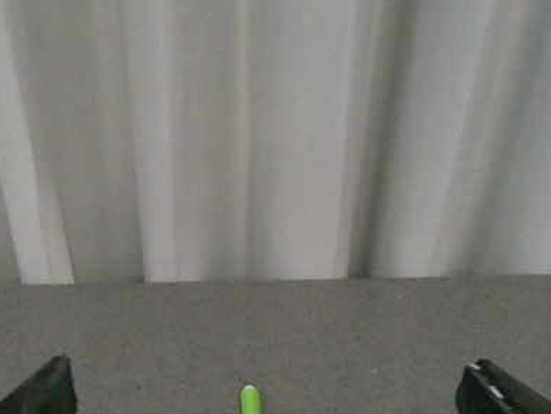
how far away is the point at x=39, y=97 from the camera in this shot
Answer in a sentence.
From the lens, the point at x=39, y=97 is about 0.537 metres away.
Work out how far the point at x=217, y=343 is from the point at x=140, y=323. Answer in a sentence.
The segment joining the point at x=217, y=343 and the point at x=140, y=323 has a length of 0.087 metres.
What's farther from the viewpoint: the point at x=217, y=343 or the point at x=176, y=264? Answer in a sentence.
Between the point at x=176, y=264 and the point at x=217, y=343, the one that lies farther from the camera is the point at x=176, y=264.
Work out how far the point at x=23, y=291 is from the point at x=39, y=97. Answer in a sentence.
Between the point at x=23, y=291 and the point at x=39, y=97, the distance is 0.224 metres.
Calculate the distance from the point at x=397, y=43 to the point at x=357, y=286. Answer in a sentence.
Taking depth into account, the point at x=397, y=43 and the point at x=357, y=286 are 0.263 metres apart.
